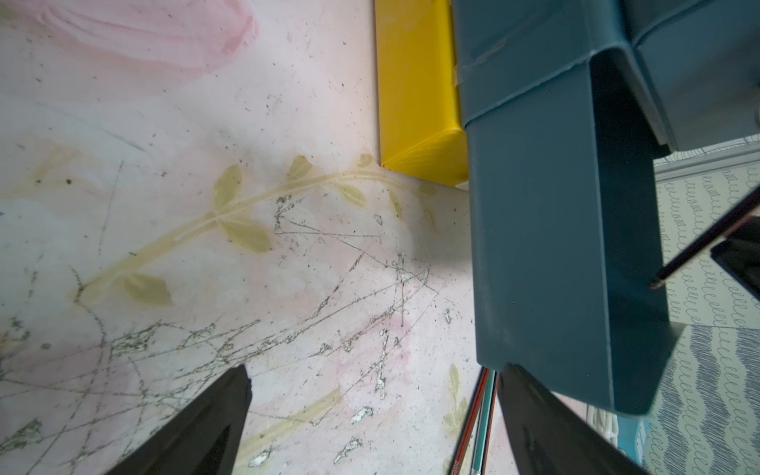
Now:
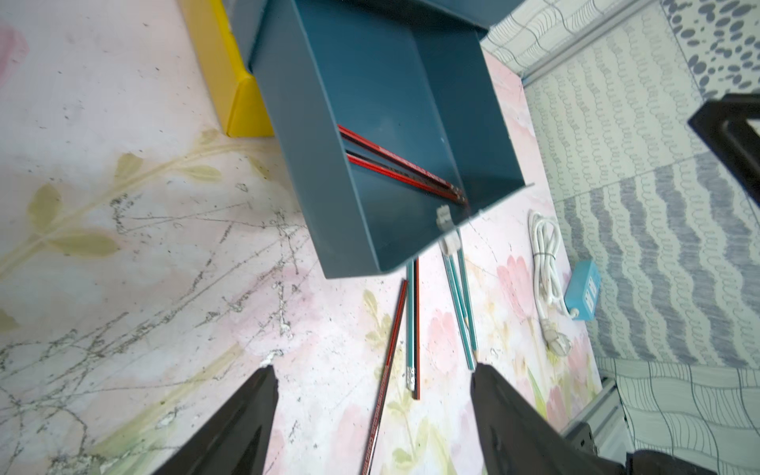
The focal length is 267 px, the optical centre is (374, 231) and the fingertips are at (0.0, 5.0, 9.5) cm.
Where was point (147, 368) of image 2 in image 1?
[259, 390]
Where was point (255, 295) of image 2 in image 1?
[364, 338]
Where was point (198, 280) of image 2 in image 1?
[323, 305]
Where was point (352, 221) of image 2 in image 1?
[584, 334]
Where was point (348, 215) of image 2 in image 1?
[575, 320]
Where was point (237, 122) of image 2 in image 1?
[402, 158]
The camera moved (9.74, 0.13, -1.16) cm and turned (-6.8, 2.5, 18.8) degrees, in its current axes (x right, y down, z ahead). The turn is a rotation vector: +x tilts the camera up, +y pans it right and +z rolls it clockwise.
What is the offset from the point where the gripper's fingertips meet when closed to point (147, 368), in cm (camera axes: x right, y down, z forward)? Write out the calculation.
Same point in image 1: (259, 390)
Lens distortion: small
Without the rotation = (259, 390) rotated by (6.8, -2.5, -18.8) degrees = (303, 380)
Disparity in x = 303 - 147 = 156 px
Pixels from centre = 303 - 374 = -71 px
Depth = (focal length × move right - pixels from centre × move ahead) / disparity = (267 × 9.74 - (-71) × (-1.16)) / 156 = (2600.58 - 82.36) / 156 = 2518.22 / 156 = 16.1 cm
Right of the camera ≈ -13.7 cm
Down from the camera ≈ 7.8 cm
Offset = (right, down, depth) - fingertips = (-13.7, 7.8, 16.1) - (0.0, 5.0, 9.5) = (-13.7, 2.8, 6.6) cm
Between the fingers? no
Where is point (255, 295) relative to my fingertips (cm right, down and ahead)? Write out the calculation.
Same point in image 1: (364, 338)
Lens distortion: small
Without the rotation = (364, 338) rotated by (6.8, -2.5, -18.8) degrees = (382, 303)
Disparity in x = 382 - 255 = 127 px
Pixels from centre = 382 - 374 = 8 px
Depth = (focal length × move right - pixels from centre × move ahead) / disparity = (267 × 9.74 - 8 × (-1.16)) / 127 = (2600.58 - (-9.28)) / 127 = 2609.86 / 127 = 20.6 cm
Right of the camera ≈ -9.2 cm
Down from the camera ≈ 4.6 cm
Offset = (right, down, depth) - fingertips = (-9.2, 4.6, 20.6) - (0.0, 5.0, 9.5) = (-9.2, -0.4, 11.1) cm
Between the fingers? no
